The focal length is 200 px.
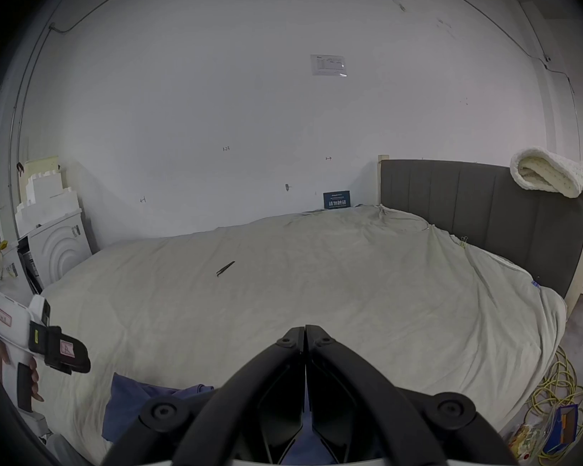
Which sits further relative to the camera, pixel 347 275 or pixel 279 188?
pixel 279 188

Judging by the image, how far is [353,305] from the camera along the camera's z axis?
0.41 m

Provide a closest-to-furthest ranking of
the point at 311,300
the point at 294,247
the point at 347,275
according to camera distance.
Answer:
the point at 311,300, the point at 347,275, the point at 294,247

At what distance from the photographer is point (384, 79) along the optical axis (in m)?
1.02

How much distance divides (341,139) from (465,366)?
4.103 feet

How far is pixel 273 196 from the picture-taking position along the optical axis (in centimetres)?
122.5

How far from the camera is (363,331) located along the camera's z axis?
13.38 inches

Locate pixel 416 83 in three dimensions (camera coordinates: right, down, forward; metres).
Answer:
(0.880, -1.121, 1.022)

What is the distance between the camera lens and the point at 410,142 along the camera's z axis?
3.851ft

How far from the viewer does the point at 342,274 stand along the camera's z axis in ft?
1.75

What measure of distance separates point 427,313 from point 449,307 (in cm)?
5.9

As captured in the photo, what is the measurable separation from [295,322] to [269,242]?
46.8cm

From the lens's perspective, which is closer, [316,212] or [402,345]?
[402,345]

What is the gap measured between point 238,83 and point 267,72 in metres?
0.18

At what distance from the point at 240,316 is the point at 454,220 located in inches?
29.79

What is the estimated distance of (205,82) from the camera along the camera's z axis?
958mm

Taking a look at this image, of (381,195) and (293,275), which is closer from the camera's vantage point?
(293,275)

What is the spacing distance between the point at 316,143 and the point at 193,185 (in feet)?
2.60

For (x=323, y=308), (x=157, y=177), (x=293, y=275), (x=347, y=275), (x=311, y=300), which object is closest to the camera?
(x=323, y=308)

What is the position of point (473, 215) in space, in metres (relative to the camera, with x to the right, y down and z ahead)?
(0.588, -0.066, 0.480)

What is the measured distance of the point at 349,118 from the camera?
1110 millimetres

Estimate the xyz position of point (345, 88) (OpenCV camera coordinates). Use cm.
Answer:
(32.3, -92.6, 104.2)

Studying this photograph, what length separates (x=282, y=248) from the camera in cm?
74.9
